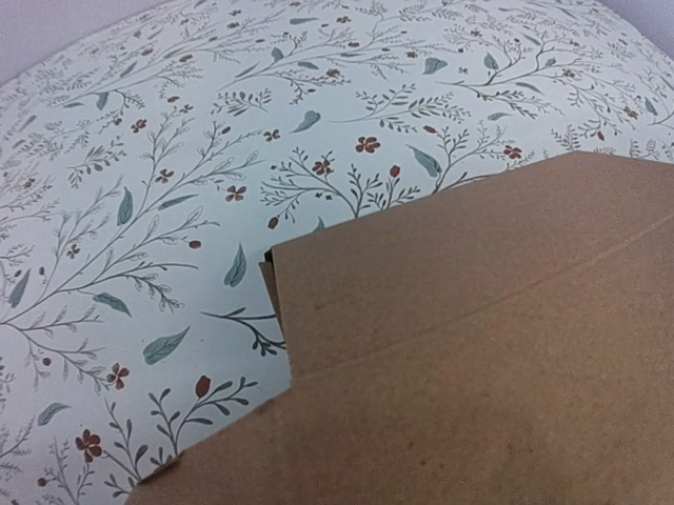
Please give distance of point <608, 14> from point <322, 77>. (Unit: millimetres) 530 mm
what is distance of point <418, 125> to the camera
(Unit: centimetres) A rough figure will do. 24 cm
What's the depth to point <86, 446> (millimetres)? 146 mm
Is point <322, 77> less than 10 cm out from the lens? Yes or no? no
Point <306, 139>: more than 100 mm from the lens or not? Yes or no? yes
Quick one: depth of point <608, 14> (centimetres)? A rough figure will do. 38 cm
